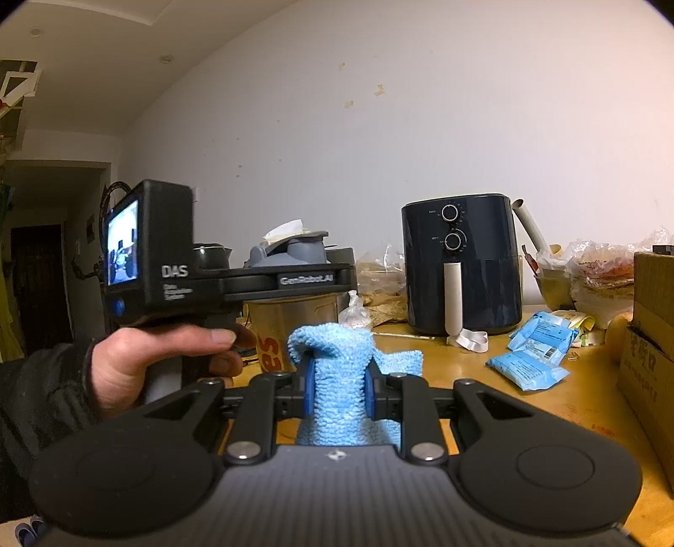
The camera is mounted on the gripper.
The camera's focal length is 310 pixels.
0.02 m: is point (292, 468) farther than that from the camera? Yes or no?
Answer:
Yes
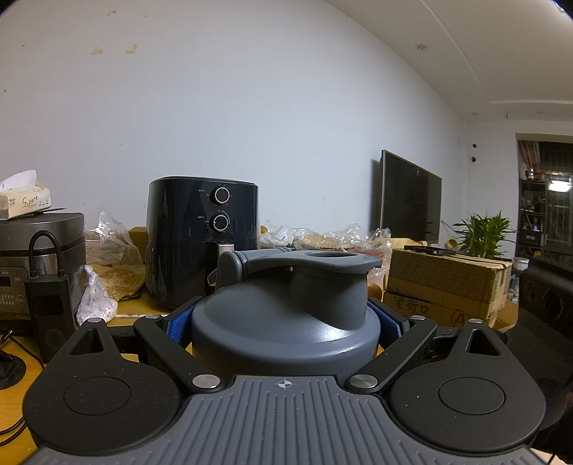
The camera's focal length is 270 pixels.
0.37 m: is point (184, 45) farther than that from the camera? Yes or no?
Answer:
Yes
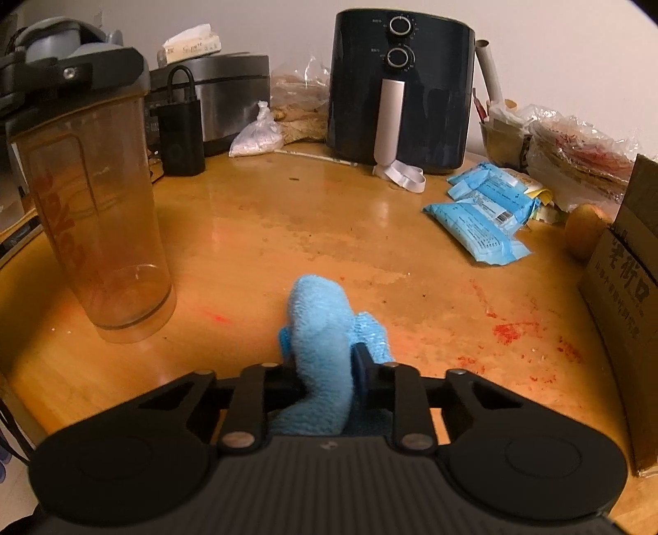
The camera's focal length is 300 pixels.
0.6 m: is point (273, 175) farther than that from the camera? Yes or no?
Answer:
No
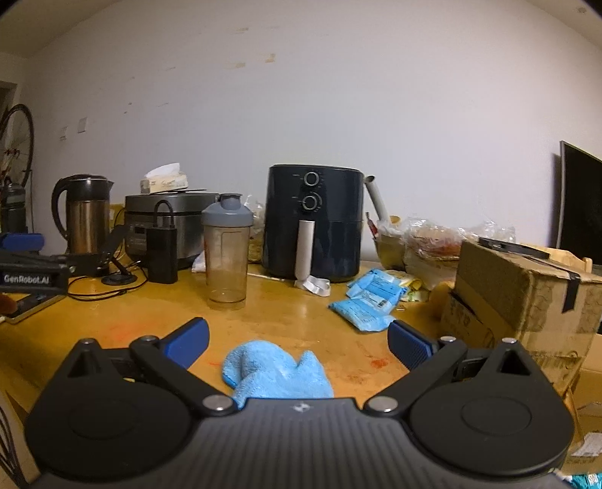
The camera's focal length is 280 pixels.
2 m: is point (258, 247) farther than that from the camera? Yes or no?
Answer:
No
